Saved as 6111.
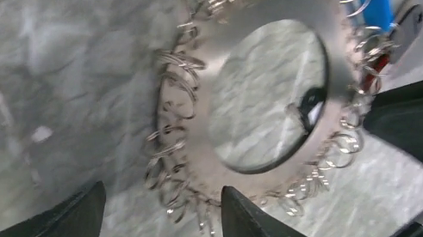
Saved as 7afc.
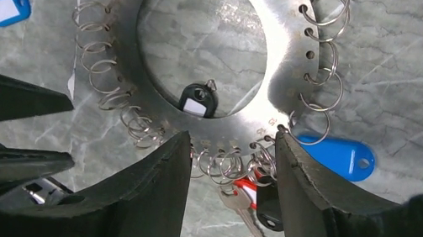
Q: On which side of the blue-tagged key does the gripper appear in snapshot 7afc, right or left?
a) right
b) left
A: b
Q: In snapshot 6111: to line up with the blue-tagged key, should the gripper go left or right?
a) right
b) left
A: a
